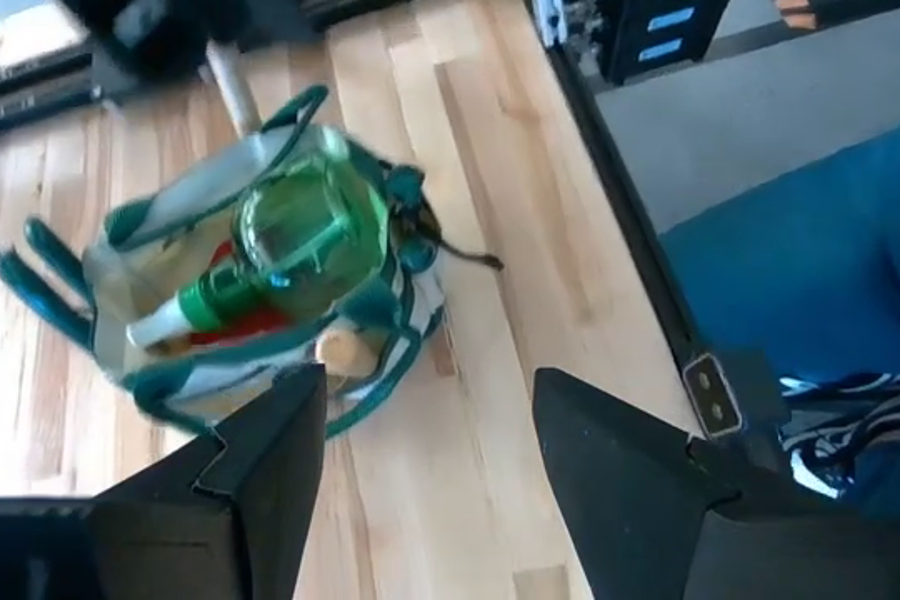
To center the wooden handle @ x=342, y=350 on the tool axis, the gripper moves 2.9 centimeters left and 5.1 centimeters down.
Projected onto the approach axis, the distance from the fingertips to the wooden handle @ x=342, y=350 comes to 13.2 centimeters.
